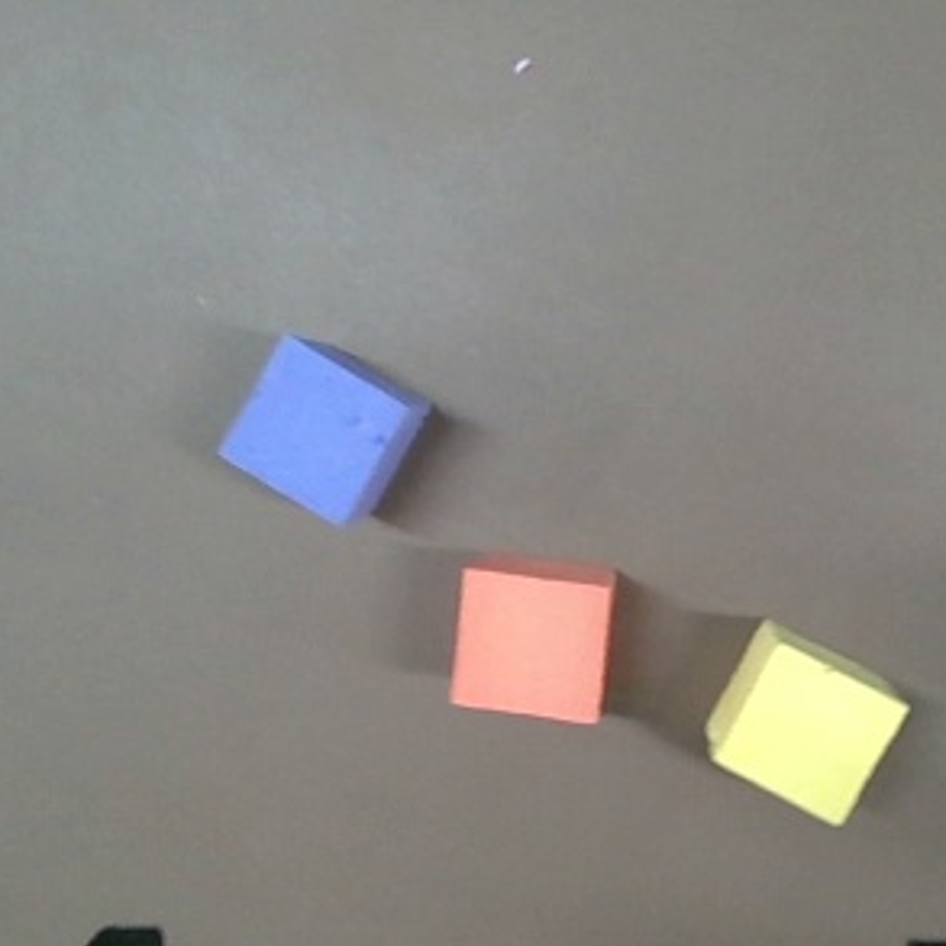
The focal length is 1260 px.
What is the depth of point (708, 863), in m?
0.60
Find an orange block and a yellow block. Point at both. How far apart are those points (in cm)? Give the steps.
Orange block: pixel (534, 618), depth ≈ 52.8 cm
Yellow block: pixel (802, 728), depth ≈ 53.0 cm
Gap in the image plane ≈ 12.2 cm
Depth gap = 53.0 - 52.8 = 0.2 cm
Distance = √(gap in the image plane² + depth gap²) = √(12.2² + 0.2²) = 12.2 cm
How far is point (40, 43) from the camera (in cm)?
56.3
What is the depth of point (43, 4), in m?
0.56
